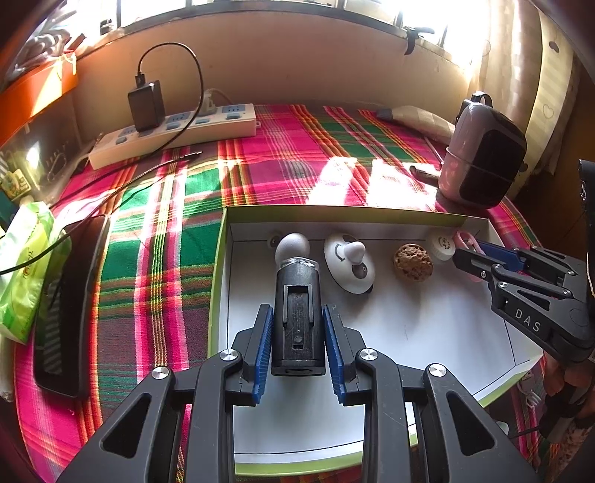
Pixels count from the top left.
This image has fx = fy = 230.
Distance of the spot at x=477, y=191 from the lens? 0.204 m or so.
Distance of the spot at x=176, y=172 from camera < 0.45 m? yes
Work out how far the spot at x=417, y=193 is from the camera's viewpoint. It's about 0.230 m away.
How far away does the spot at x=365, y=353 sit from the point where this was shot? About 0.077 m from the camera.
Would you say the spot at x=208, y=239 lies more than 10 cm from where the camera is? yes
